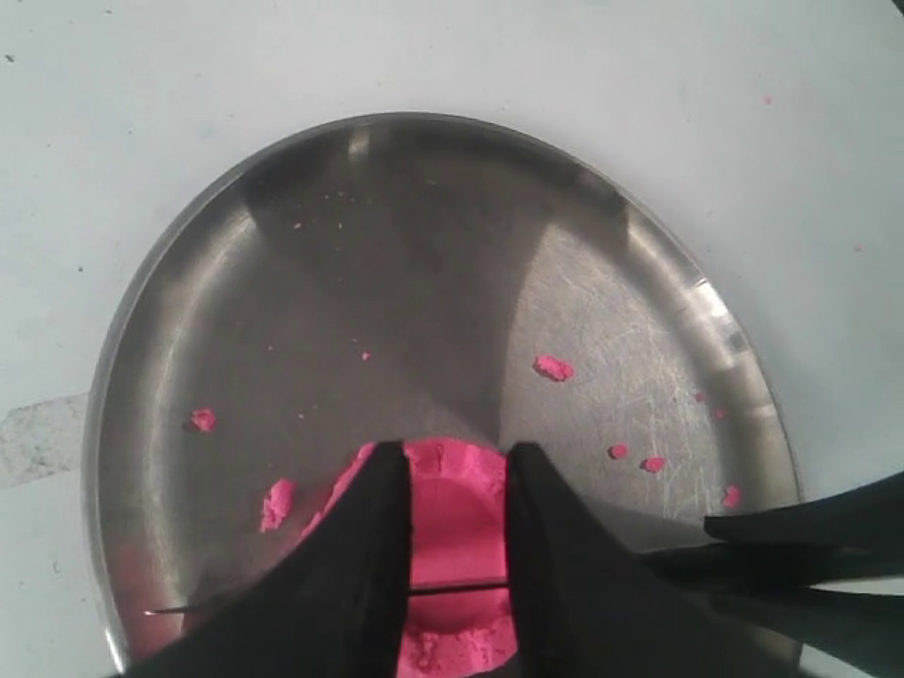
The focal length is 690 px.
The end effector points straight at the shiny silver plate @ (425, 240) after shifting 11 mm to the left and 2 mm up.
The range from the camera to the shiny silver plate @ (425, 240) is 269 mm.
